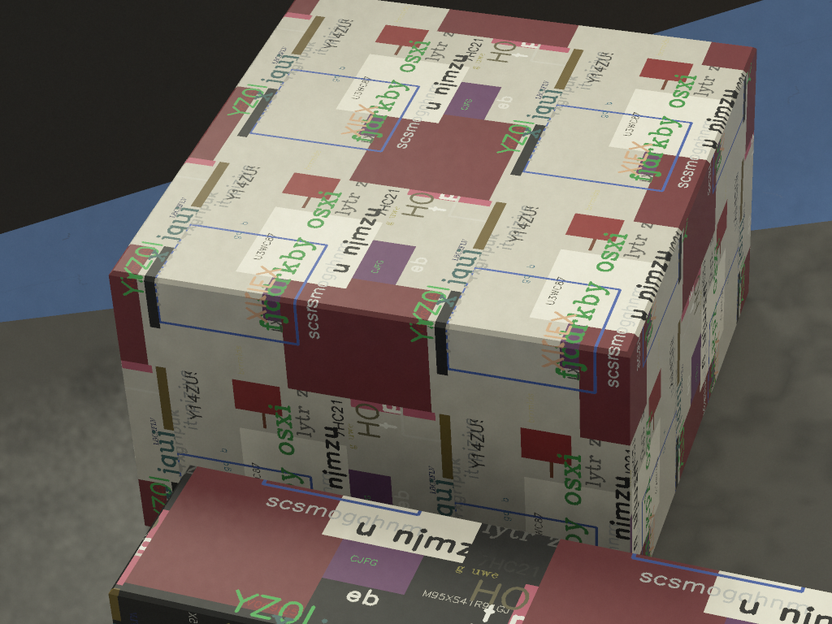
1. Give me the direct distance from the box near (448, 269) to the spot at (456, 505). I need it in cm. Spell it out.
five centimetres
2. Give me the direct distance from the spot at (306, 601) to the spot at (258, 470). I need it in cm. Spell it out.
seven centimetres
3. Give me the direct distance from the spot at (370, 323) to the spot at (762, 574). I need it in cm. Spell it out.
ten centimetres
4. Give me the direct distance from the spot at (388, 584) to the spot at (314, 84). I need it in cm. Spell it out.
fourteen centimetres
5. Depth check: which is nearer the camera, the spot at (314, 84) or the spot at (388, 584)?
the spot at (388, 584)
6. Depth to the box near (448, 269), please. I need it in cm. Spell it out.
fifty-five centimetres
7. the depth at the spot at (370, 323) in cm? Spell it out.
fifty-four centimetres
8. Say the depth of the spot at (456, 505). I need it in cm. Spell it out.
fifty-six centimetres
